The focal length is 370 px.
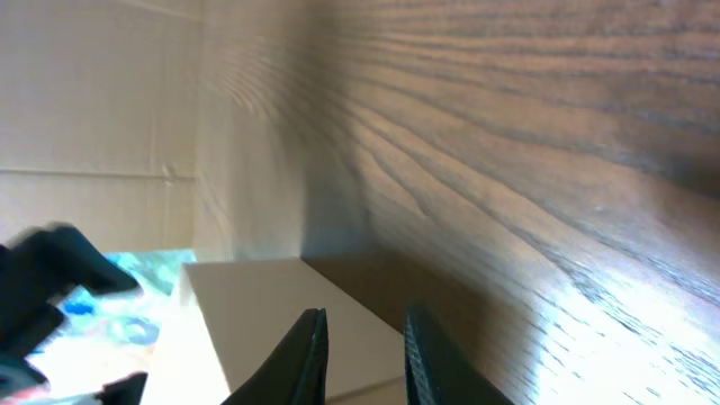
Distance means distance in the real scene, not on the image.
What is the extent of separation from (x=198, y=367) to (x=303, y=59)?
25.6 cm

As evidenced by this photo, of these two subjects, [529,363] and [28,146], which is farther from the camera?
[28,146]

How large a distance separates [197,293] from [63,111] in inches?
29.70

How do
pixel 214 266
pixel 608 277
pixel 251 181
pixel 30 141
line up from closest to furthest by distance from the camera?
pixel 608 277 < pixel 214 266 < pixel 251 181 < pixel 30 141

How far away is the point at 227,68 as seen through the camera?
1.959 feet

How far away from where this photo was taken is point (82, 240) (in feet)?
0.887

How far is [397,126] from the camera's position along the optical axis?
0.209 metres

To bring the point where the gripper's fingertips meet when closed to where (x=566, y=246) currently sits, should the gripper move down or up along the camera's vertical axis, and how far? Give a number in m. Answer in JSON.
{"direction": "up", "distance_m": 0.019}

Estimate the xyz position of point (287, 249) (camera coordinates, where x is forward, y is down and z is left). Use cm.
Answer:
(36.3, 4.8, 6.9)

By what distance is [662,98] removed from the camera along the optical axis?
0.103m

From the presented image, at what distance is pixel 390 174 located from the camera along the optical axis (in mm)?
215

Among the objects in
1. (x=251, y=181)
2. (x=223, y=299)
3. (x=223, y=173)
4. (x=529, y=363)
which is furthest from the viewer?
(x=223, y=173)

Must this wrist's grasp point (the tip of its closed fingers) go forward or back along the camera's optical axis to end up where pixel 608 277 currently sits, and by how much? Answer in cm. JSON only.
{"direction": "forward", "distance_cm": 2.1}

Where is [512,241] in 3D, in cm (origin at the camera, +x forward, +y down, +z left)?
(14.6, 1.6, -6.2)

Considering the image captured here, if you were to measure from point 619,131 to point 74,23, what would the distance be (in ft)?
3.125

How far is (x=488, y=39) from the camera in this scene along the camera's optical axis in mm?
154

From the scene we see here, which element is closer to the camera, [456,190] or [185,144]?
[456,190]

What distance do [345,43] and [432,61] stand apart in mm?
98

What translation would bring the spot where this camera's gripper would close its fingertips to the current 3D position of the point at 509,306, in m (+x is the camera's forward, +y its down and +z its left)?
(0.052, 0.008, -0.062)

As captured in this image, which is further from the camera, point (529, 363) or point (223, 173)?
point (223, 173)

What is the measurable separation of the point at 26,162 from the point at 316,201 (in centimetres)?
78.1

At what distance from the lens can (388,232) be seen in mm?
218

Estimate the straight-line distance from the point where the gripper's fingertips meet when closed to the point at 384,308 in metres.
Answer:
0.132

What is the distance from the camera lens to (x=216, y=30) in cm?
67.1

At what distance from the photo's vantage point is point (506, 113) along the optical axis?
147 millimetres

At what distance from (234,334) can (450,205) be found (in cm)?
13.3

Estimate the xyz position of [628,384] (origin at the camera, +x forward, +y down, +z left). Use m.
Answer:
(0.111, 0.056, -0.084)
